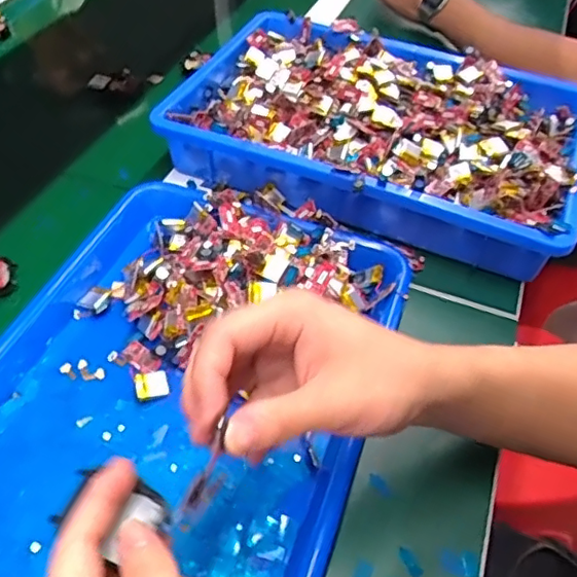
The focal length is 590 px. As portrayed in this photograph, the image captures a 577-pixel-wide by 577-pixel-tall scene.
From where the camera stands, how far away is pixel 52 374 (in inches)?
16.21

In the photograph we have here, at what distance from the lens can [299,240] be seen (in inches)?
18.25

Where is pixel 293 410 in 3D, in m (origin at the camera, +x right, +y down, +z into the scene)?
(0.002, 0.055, 0.268)

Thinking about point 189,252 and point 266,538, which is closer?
point 266,538

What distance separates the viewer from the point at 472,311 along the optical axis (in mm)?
475

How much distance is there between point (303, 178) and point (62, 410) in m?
0.259

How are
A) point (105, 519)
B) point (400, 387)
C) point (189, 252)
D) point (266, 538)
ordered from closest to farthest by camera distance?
point (105, 519) < point (400, 387) < point (266, 538) < point (189, 252)

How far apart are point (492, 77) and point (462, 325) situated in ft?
0.871

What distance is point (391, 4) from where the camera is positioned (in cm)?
74.8

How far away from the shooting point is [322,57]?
0.592 m

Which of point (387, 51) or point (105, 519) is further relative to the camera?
point (387, 51)

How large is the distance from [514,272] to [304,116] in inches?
9.48

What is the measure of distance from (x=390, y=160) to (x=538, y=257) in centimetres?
14.7

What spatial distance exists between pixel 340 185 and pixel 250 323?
237 millimetres

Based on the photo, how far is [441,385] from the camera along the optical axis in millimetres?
291

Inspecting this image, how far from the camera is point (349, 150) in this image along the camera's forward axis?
20.85 inches

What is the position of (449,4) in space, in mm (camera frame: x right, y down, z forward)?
(196, -344, 697)

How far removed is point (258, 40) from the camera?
0.612 metres

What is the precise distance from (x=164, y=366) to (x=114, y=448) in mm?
65

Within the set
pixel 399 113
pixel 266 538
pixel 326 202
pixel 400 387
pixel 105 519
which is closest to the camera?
pixel 105 519

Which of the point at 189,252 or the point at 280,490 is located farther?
the point at 189,252

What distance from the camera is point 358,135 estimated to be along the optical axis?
53.4cm

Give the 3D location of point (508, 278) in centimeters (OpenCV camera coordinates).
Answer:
(18.3, -0.9, 48.4)
